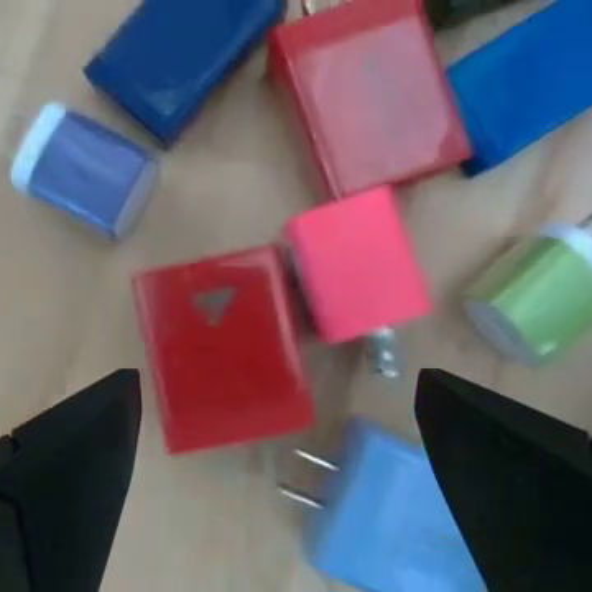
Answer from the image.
Moving from the dark red block @ [219, 342] to the pale blue plug, does the horizontal pixel coordinate increase?
yes
If pixels are streamed from the bottom row upward, does the larger red block @ [369, 94] arrive after the pale blue plug?
yes
If the image were rotated 180 degrees, which side would the pale blue plug be on, right or left?
left
Viewing this image upside down (turned, not mirrored), which side of the dark red block @ [219, 342] is the larger red block @ [369, 94] on, left or right?
left
